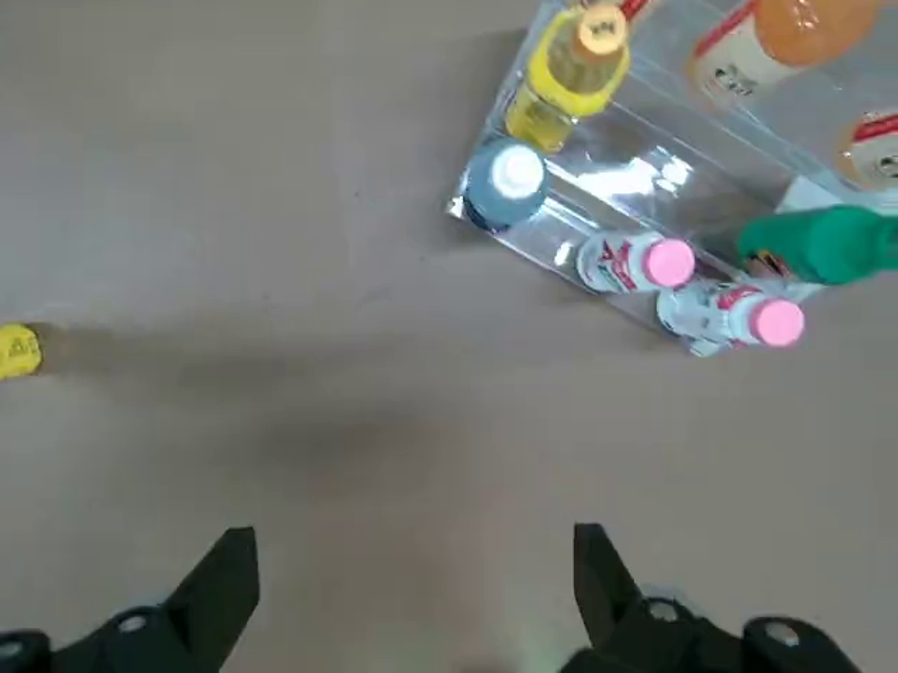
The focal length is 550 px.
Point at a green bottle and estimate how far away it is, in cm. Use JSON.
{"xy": [839, 244], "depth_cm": 41.1}
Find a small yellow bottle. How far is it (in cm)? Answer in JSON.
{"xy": [578, 66], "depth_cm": 33.5}
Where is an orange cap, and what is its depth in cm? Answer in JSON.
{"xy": [599, 35], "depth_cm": 31.3}
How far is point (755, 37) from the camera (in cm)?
33.1
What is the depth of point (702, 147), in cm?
50.8
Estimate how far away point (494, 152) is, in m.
0.419
